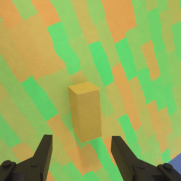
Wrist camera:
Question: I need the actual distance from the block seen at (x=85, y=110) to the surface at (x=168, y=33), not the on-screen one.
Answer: 0.159 meters.

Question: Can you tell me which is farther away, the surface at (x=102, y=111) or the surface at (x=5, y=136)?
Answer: The surface at (x=102, y=111).

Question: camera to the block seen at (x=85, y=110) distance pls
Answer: 0.164 meters.

